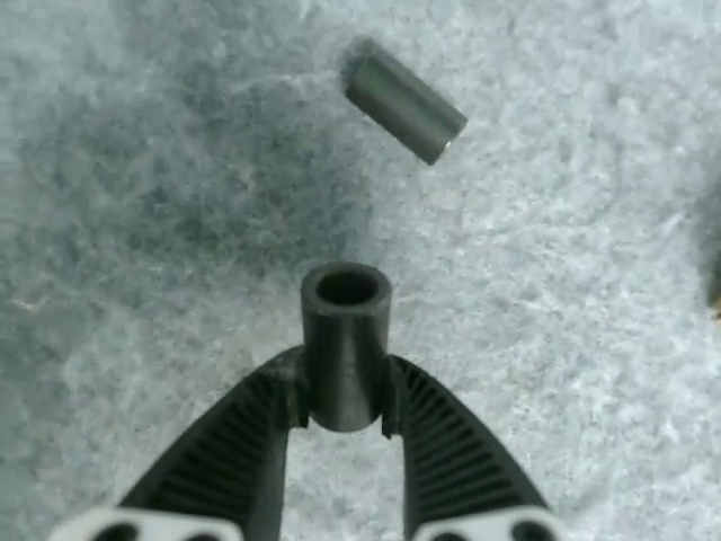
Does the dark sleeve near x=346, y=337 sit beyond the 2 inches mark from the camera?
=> yes
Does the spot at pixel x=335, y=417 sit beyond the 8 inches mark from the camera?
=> no
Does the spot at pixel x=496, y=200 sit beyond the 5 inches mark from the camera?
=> yes
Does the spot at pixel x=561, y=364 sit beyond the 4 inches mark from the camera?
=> yes
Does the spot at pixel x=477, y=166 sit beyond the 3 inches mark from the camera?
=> yes
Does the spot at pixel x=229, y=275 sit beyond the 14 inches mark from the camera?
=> no
